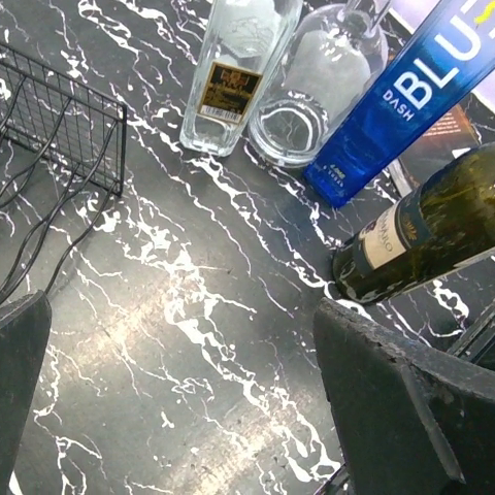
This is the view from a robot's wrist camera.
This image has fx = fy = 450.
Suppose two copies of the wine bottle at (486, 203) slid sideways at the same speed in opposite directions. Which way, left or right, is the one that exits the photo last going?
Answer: left
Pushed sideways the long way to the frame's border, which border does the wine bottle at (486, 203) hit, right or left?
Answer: left
